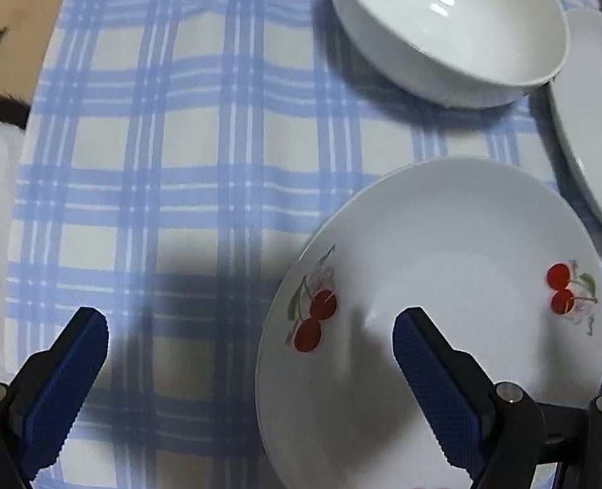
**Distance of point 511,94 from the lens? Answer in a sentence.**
I'd say 146mm.

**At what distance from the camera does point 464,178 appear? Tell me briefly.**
Depth: 163mm.

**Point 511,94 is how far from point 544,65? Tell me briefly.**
approx 41mm

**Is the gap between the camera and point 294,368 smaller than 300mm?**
Yes.

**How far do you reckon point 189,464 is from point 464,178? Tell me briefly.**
Around 181mm, point to point.

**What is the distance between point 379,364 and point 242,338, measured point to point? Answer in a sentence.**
My estimate is 64mm.

